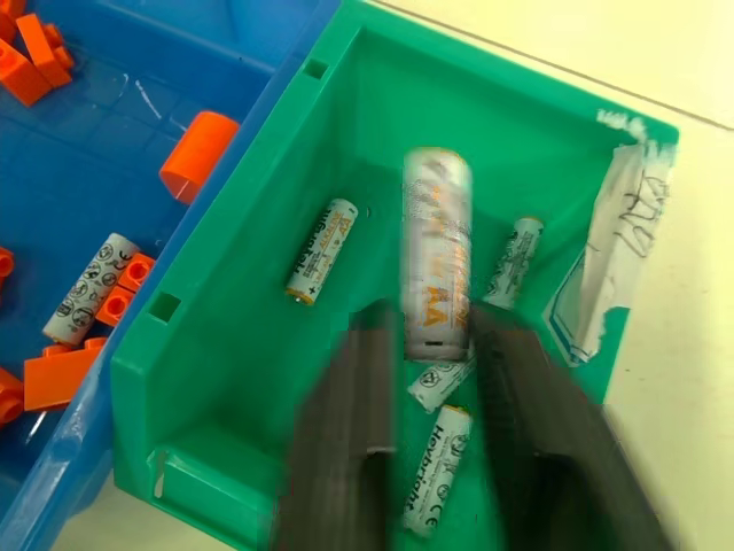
Q: Is it the point at 512,300 or the blurred battery at 437,241 that's farther from the camera?
A: the point at 512,300
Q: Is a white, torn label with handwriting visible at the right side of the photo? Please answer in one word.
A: Yes
Q: Can you see whether the point at 162,304 or the point at 276,145 is farther from the camera?
A: the point at 276,145
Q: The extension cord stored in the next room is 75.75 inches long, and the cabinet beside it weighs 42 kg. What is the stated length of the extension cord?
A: The extension cord is stated to be 75.75 inches long.
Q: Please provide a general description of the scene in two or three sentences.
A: A dark gripper holds a white battery with orange lettering above a green plastic bin in which other batteries are lying. To the left is a blue bin containing orange plastic blocks and a battery. Both bins rest on a pale surface, and the green one bears a torn, handwritten label.
Q: What depth would a depth sensor at the camera report for the point at 29,76? Roughly is fine. Spell it out.
A: two hundred fifteen millimetres
Q: What distance separates the point at 400,92 from the camera? Roughly is fine. Spell it out.
A: one hundred sixty-six millimetres
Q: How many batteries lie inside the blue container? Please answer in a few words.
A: One battery.
